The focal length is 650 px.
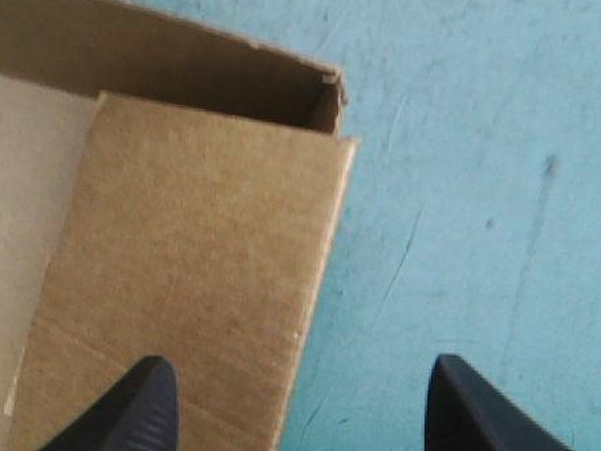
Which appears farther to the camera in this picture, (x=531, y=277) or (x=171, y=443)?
(x=531, y=277)

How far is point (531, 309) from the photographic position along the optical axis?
29.2cm

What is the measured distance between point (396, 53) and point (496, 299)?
0.117m

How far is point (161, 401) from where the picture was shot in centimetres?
10.8

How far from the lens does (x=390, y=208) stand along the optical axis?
0.286 m

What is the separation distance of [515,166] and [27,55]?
0.205 m

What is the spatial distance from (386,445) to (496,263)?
3.64 inches

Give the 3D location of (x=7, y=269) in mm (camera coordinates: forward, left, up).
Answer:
(262, 118, -18)

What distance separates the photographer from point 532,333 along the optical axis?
0.291m

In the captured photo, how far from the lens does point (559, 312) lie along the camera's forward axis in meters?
0.293

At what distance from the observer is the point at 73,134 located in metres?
0.268

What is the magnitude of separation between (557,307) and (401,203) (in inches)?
3.29

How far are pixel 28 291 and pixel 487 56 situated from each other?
0.720ft

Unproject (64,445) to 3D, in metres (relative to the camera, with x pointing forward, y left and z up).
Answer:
(0.087, 0.031, -0.029)

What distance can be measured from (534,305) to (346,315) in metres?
0.084

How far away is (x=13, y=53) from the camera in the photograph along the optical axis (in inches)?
9.47

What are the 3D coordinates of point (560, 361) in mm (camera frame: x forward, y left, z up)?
(292, -115, -60)

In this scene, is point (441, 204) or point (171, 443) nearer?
point (171, 443)

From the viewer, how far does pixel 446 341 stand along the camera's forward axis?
28.7 cm

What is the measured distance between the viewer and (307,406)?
27.6 cm
